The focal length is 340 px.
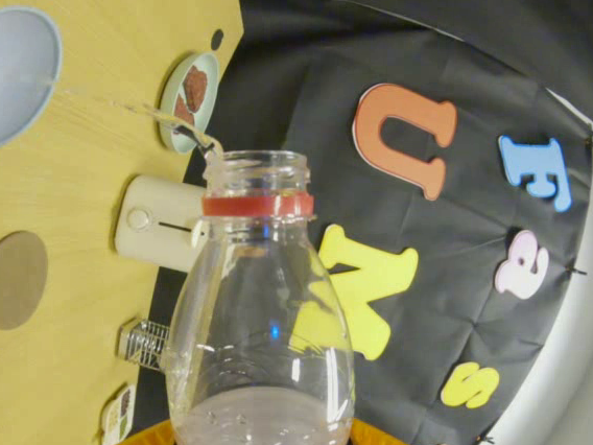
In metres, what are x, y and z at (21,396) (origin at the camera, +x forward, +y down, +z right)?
(0.236, 0.201, -0.302)

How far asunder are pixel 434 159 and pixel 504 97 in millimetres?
426

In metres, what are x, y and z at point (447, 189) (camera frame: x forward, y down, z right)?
(0.908, -0.123, 0.425)

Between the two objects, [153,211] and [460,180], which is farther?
[460,180]

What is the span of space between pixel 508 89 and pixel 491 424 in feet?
4.897

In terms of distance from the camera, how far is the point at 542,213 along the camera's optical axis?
1.003 m

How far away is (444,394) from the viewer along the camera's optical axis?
963 millimetres

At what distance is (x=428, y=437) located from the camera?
969 millimetres

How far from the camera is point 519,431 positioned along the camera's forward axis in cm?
116.2

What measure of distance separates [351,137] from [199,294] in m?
0.816

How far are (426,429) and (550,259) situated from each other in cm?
86.5

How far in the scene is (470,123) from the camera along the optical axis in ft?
3.004

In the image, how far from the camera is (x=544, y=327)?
105.5 cm

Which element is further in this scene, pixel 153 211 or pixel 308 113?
pixel 308 113

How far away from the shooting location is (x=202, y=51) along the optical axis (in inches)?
20.44

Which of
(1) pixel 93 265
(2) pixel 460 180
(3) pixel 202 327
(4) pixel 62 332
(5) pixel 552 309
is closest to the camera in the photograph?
(3) pixel 202 327

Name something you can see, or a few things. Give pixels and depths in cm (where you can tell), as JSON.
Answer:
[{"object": "small green dish", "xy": [189, 97], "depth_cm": 51.5}, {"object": "little white tag", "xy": [118, 415], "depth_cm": 50.6}, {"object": "clear plastic bottle", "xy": [259, 337]}, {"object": "round brown coaster", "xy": [12, 280], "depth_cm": 23.0}]

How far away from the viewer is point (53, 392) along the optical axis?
0.997ft
